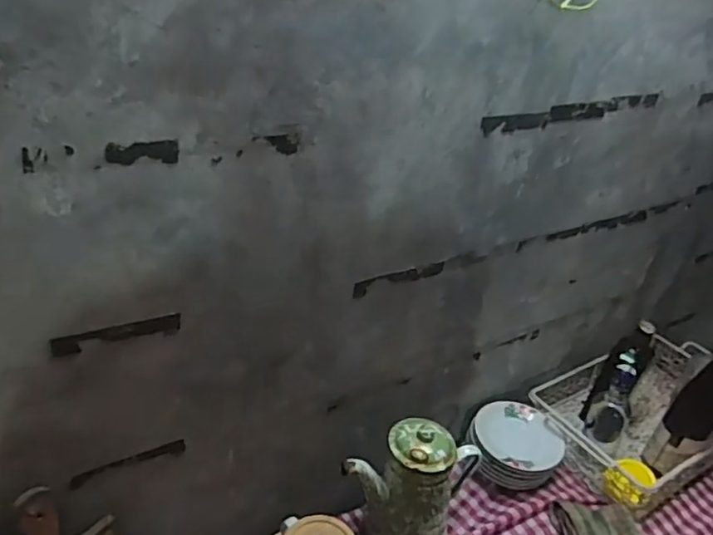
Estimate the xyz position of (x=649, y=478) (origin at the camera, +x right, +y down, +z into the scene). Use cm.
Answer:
(48.8, 35.2, 98.0)

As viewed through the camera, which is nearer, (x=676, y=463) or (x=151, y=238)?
(x=151, y=238)

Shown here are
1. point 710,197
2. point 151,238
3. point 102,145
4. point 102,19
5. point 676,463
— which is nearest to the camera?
point 102,19

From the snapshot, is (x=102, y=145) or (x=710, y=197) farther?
(x=710, y=197)

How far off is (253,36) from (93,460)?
1.573 ft

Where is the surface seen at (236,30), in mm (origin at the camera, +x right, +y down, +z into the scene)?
(-103, -203, 504)

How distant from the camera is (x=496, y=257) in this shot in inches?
34.49

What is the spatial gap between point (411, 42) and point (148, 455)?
552 millimetres

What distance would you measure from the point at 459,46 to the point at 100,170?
1.303ft

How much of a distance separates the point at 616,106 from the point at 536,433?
54.9 centimetres

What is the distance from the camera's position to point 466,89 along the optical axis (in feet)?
2.249

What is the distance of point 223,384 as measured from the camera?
2.312 ft

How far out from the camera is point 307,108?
580 mm

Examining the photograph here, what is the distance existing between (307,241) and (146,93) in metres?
0.239

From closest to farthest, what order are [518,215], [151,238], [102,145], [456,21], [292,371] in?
[102,145] → [151,238] → [456,21] → [292,371] → [518,215]

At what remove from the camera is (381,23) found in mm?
576

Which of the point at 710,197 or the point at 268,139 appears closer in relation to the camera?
the point at 268,139

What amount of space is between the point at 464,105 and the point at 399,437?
0.461 meters

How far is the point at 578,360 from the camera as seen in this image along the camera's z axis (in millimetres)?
1209

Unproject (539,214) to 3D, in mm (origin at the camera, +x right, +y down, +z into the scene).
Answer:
(280, -81, 899)

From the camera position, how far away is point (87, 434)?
2.066ft

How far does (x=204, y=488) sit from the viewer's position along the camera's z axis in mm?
772

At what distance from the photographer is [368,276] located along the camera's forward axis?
0.745 metres
